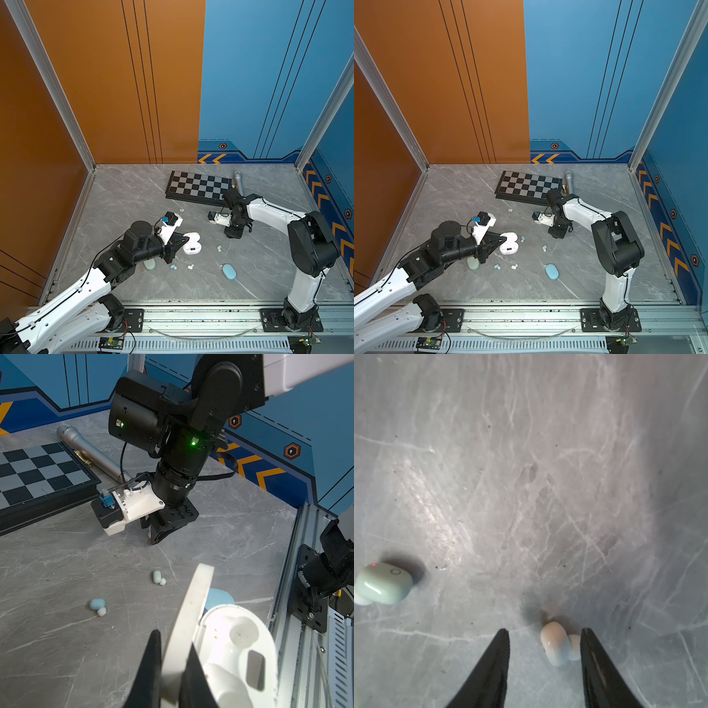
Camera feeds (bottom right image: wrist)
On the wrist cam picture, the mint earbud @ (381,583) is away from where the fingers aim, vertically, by 1 in up.
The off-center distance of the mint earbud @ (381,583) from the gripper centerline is 3 in to the left.
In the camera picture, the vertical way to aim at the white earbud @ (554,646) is down.
